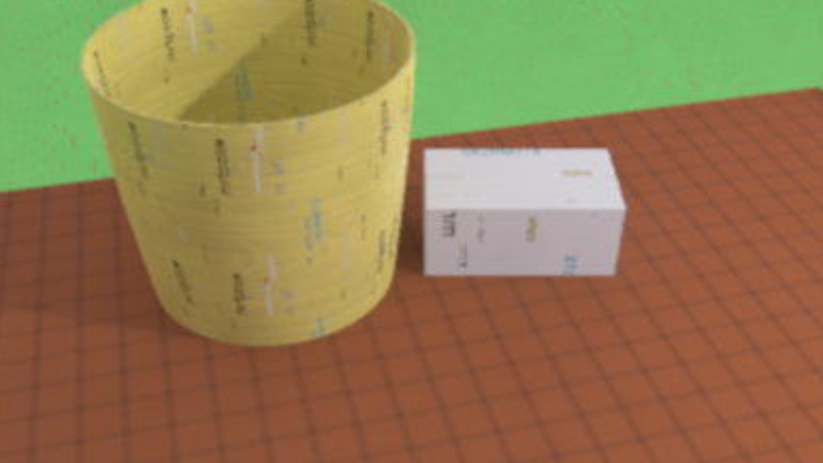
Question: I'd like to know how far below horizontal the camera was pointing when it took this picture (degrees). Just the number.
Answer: 36

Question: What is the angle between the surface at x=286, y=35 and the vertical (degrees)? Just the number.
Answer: 3

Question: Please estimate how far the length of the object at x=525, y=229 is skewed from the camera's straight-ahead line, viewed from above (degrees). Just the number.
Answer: 90

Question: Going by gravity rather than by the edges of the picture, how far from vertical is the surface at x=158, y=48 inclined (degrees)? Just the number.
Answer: 3

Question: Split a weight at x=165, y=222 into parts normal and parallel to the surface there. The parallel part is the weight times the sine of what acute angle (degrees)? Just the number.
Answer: 85

